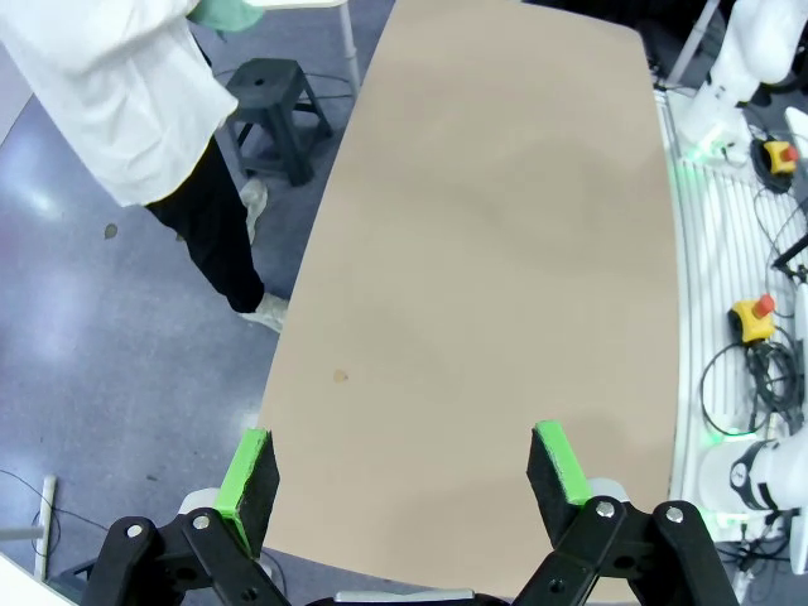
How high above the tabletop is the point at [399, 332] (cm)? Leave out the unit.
0.0
